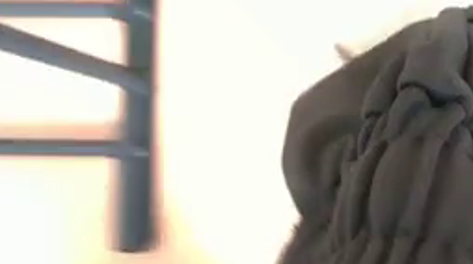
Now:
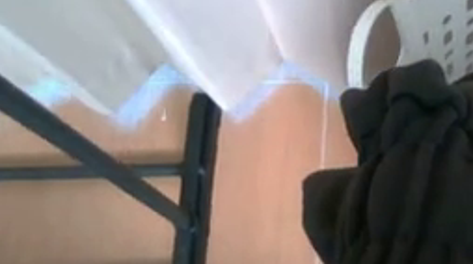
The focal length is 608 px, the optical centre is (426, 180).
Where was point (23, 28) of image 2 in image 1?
out of view
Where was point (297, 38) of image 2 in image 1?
out of view
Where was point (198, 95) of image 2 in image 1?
out of view
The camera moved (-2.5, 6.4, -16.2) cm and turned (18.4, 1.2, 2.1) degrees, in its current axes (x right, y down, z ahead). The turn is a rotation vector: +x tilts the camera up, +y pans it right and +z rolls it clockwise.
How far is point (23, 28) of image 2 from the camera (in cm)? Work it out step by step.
In image 1: out of view, so can't triangulate
Depth by eye ≈ 70.4 cm
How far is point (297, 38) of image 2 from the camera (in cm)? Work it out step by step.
In image 1: out of view, so can't triangulate
Depth by eye ≈ 83.2 cm
